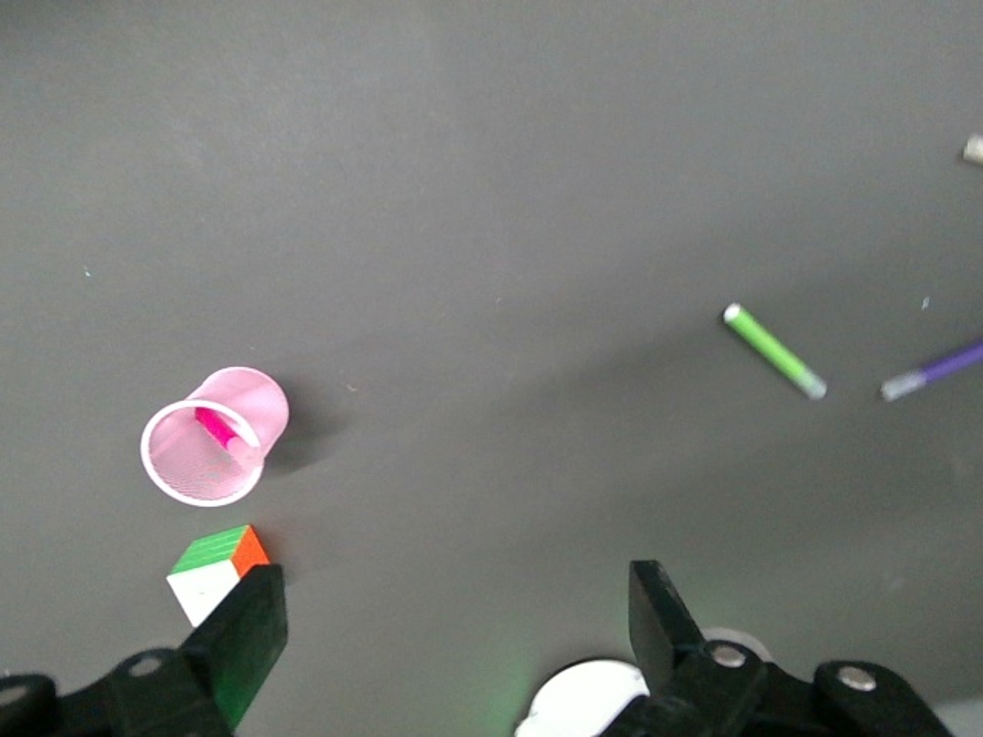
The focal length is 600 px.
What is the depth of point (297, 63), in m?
0.463
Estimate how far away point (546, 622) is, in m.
0.646
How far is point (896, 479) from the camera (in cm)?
61.9
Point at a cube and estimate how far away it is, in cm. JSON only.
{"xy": [212, 564], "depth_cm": 53.4}
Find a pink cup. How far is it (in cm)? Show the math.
Location: (206, 444)
Edge pixels: (157, 484), (284, 395)
Apparent size = √((284 - 157)² + (484 - 395)²) = 155 px
Real size ≈ 12.5 cm
Depth = focal length · real size / apparent size = 600 · 12.5 / 155 = 48.4 cm
